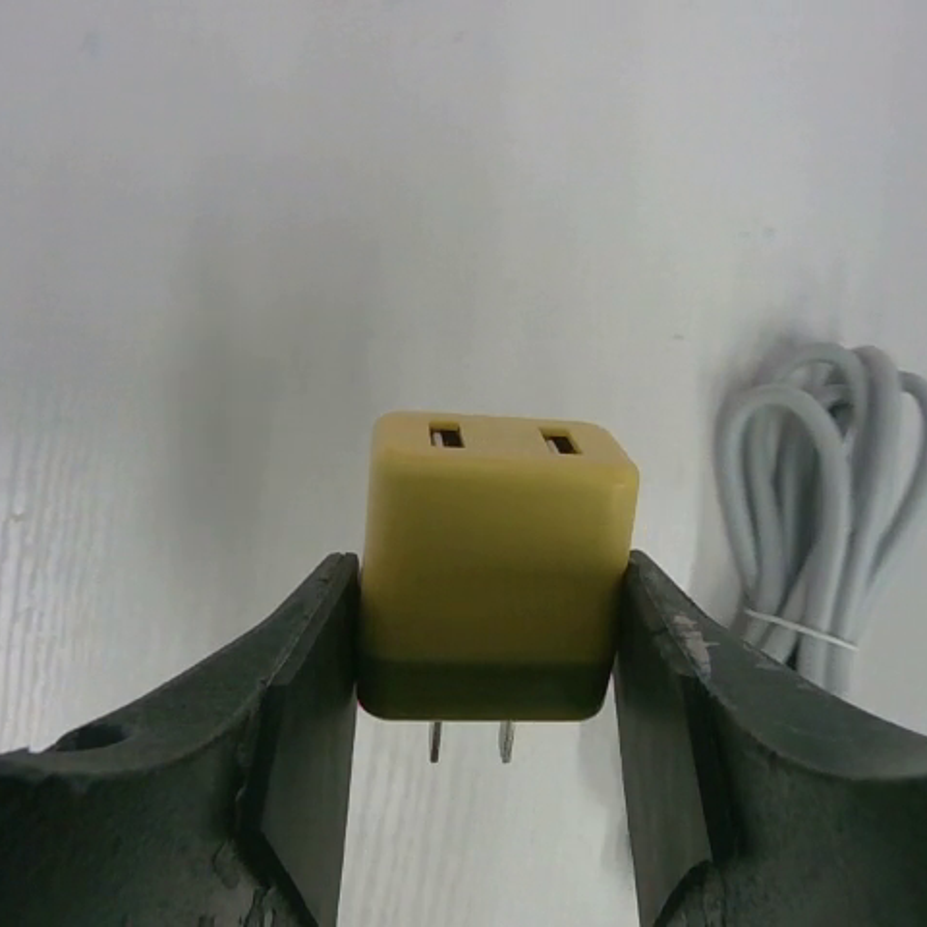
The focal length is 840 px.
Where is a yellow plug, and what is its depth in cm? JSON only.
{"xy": [495, 553], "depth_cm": 12.1}
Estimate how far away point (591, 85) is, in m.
0.231
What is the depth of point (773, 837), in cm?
6.0
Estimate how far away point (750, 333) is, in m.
0.252
